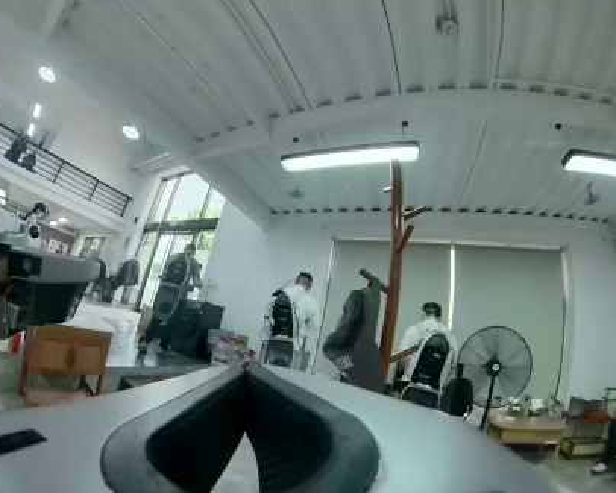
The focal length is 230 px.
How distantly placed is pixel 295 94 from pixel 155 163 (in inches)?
246.88

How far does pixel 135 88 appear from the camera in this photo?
1.573 meters

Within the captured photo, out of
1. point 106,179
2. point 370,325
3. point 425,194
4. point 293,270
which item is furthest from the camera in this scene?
point 106,179

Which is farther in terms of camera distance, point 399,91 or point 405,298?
point 405,298

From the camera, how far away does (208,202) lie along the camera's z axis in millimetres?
5295

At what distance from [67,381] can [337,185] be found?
3.713 metres

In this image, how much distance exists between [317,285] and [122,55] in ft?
12.282

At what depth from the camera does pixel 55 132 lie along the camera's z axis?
364.9 cm

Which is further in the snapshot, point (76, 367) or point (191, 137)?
point (191, 137)

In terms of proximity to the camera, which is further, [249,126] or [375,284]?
[249,126]

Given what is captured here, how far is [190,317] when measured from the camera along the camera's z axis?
3.030 metres

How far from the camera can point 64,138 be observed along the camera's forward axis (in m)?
3.892

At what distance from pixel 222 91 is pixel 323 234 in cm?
260.4

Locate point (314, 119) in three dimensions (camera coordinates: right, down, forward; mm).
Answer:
(97, -1085, 1860)

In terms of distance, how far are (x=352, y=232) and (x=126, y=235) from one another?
649.7cm

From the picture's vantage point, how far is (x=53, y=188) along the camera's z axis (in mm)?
3853

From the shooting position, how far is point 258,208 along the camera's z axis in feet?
12.307

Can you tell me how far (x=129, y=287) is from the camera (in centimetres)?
515.9

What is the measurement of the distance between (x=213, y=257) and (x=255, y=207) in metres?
1.565

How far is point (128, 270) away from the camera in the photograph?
189.90 inches

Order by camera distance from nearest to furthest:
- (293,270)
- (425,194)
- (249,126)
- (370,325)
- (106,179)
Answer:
(370,325) < (249,126) < (425,194) < (293,270) < (106,179)

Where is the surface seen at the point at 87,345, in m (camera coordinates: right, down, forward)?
(-1.551, 0.742, 1.081)

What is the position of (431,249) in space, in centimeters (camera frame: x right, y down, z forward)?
(185.1, 4.0, 340.6)
